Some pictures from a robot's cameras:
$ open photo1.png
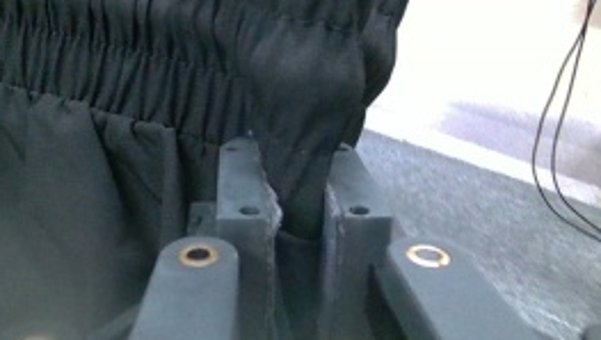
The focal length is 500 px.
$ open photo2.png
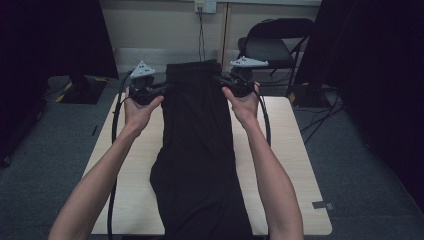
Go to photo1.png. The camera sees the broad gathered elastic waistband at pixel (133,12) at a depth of 122 mm.
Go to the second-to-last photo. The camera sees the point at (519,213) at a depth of 1435 mm.
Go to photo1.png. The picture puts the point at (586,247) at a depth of 1345 mm.
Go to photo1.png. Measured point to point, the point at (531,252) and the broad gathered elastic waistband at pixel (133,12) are 1377 mm apart.
